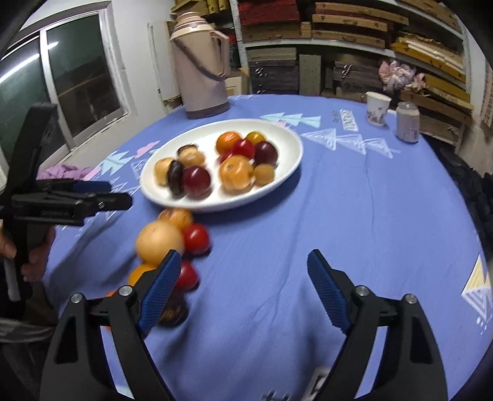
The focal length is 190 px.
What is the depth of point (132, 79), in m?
1.065
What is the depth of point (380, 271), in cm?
14.0
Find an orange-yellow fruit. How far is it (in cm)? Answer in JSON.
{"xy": [160, 237], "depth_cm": 14.9}
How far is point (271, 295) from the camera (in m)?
0.149
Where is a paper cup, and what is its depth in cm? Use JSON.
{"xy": [377, 103], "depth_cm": 34.2}
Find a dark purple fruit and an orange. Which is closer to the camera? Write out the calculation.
Dark purple fruit: pixel (175, 171), depth ~ 23.4 cm
Orange: pixel (225, 142), depth ~ 27.6 cm
Comparison: 23.4 < 27.6
Closer to the camera: dark purple fruit
